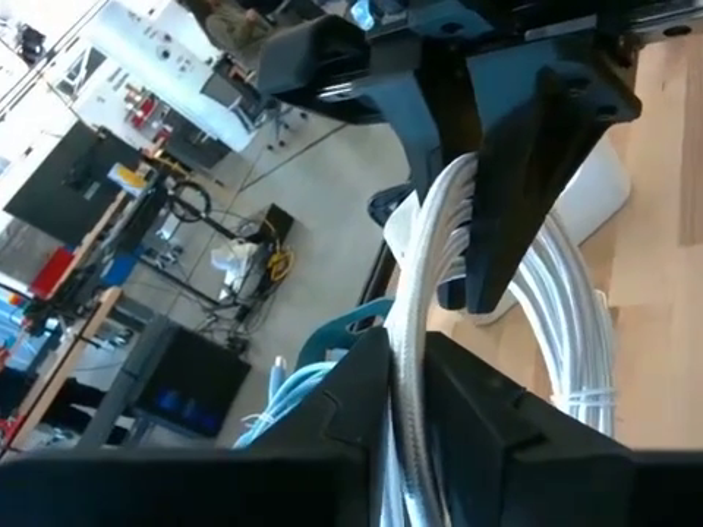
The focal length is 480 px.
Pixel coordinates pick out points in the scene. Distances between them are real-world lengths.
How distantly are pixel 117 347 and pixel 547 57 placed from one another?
11.995ft

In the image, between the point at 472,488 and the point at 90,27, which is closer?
the point at 472,488

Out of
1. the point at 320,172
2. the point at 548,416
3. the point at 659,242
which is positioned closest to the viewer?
the point at 548,416

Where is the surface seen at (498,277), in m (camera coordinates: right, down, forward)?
(0.045, 0.004, 0.145)

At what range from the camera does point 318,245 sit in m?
3.406

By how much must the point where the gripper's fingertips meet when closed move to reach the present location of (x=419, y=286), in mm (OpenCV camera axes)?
(3, -15, -6)

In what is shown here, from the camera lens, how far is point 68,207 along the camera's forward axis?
2.900 m

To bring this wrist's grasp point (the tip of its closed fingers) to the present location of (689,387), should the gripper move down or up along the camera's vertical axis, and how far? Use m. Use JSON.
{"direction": "down", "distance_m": 0.054}

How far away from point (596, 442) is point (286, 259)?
3.672 meters

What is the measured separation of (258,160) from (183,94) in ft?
3.403

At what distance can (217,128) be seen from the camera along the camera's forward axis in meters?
5.220

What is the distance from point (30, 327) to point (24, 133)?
7.023 ft

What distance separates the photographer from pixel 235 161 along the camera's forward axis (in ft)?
17.687

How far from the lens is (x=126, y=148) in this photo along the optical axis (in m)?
3.118

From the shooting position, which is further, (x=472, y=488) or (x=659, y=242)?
(x=659, y=242)

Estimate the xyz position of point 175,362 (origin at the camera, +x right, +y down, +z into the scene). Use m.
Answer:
(-1.046, 0.587, 2.822)

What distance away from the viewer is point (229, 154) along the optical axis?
539.8 centimetres

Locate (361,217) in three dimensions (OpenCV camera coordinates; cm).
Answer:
(6.3, -30.3, 312.8)

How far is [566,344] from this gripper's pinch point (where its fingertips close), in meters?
0.070

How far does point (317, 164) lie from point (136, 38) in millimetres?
2388

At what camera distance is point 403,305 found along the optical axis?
10.1 cm

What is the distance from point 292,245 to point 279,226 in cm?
28.9

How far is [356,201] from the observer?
10.864 ft

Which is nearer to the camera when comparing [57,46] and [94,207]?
[94,207]

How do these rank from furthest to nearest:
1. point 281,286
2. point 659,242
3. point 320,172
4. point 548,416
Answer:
point 320,172, point 281,286, point 659,242, point 548,416

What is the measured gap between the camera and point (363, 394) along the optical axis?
7.3cm

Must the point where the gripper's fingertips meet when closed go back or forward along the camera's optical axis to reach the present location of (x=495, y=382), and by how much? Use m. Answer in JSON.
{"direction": "back", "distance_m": 0.032}
